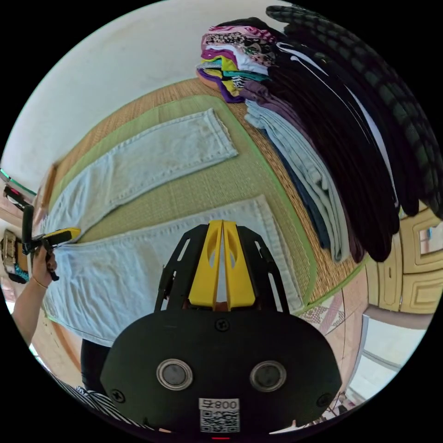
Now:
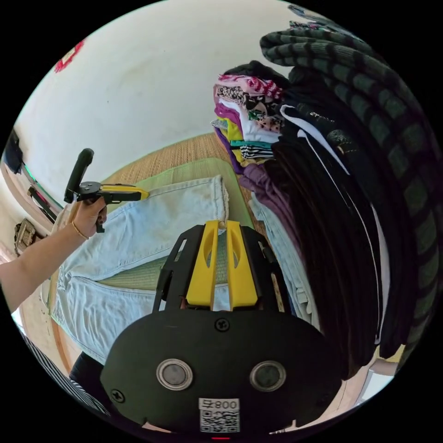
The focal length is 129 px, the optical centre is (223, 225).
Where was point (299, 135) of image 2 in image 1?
[292, 59]
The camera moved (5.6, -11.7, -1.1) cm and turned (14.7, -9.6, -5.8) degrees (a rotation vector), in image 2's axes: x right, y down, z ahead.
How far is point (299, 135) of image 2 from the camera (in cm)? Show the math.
Same point in image 1: (292, 59)
Lens distortion: too large to triangulate
Depth by eye ≈ 12.3 cm
